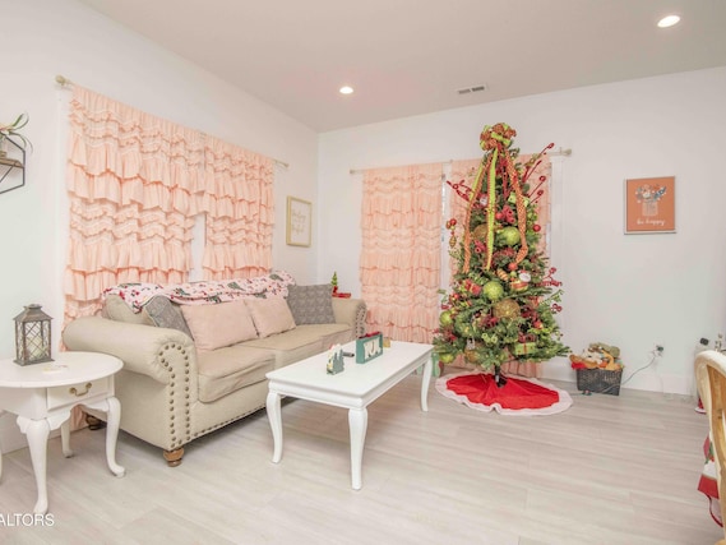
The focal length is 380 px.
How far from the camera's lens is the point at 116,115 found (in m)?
2.49

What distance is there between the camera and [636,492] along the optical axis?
1889 mm

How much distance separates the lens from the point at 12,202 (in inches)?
80.7

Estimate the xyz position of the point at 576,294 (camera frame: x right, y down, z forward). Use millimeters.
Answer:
(2012, 205, 3655)

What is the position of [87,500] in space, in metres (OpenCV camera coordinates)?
(-1.26, 1.04, 1.67)

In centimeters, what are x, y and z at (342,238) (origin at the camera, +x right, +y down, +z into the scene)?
(-26, -43, 469)

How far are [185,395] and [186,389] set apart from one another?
27mm

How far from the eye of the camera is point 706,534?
1601 mm

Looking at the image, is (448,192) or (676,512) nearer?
(676,512)

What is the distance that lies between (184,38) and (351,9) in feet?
4.22

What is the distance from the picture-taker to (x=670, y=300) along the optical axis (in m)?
3.38

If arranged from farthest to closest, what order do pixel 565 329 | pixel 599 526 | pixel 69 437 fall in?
pixel 565 329, pixel 69 437, pixel 599 526

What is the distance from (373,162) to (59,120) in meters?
3.04

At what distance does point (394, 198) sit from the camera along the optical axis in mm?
4301

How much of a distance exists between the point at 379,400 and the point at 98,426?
1992 mm

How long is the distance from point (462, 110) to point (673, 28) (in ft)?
5.71

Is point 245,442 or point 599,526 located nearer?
point 599,526

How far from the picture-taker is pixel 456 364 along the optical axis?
4063mm

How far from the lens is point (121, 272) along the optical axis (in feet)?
8.39

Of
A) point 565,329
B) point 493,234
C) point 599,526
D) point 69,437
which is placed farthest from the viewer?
point 565,329

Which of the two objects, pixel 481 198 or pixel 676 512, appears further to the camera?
pixel 481 198

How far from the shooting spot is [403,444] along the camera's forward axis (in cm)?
232

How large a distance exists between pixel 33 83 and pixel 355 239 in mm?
3167
